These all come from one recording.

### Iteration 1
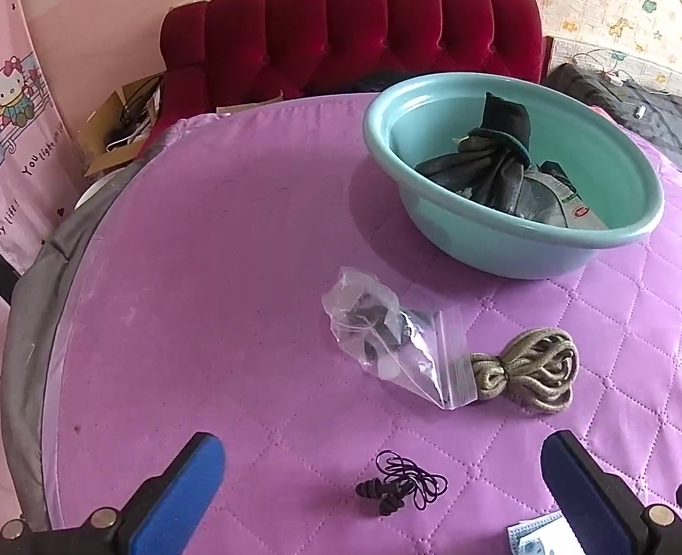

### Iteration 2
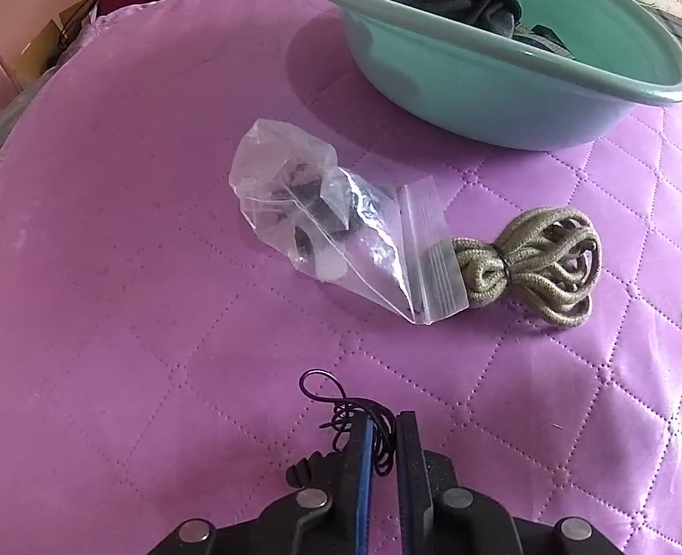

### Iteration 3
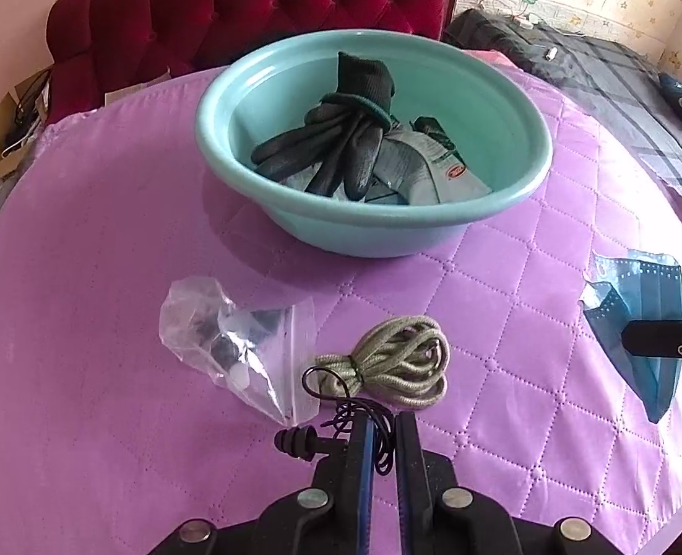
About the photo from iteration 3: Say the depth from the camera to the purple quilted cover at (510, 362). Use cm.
about 25 centimetres
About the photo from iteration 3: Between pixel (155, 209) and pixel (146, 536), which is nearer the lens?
pixel (146, 536)
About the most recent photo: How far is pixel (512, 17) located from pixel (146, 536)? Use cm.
about 173 centimetres
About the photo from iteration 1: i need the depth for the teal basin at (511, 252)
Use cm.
about 25 centimetres
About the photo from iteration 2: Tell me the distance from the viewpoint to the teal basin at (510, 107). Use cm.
about 17 centimetres
